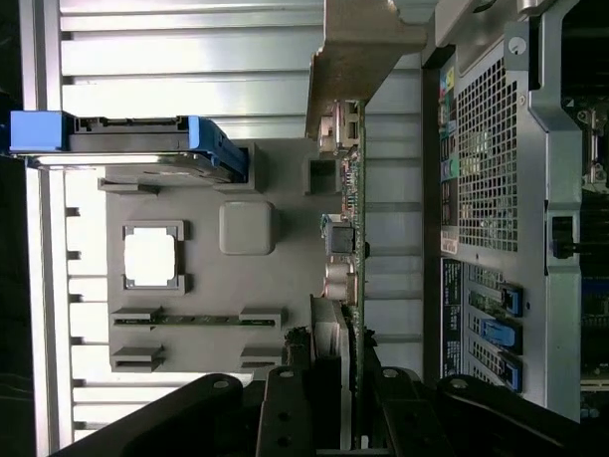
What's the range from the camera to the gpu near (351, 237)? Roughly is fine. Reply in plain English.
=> Looks like 136 mm.
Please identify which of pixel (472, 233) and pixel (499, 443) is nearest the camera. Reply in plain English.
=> Pixel (499, 443) is closest.
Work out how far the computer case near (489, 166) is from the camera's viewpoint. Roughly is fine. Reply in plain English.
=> About 242 mm from the camera.
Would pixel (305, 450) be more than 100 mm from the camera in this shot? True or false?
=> False.
